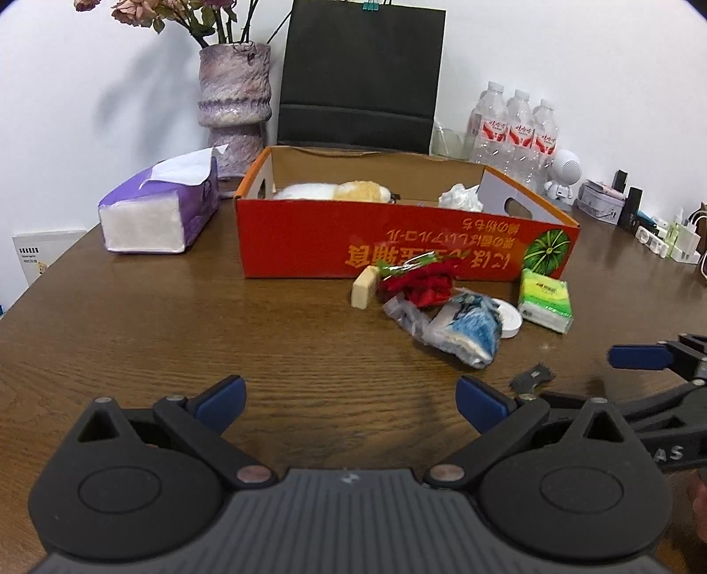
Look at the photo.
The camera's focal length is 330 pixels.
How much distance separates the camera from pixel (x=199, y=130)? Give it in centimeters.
Its depth is about 57.1 cm.
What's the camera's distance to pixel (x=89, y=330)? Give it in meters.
I'd say 0.198 m.
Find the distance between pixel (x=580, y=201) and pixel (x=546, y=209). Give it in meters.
Looks like 0.484 m.
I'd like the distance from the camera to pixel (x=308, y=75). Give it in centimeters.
Roughly 43.8 cm.
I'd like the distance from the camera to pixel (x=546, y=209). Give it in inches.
Roughly 12.9 in from the viewpoint.
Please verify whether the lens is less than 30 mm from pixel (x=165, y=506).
No
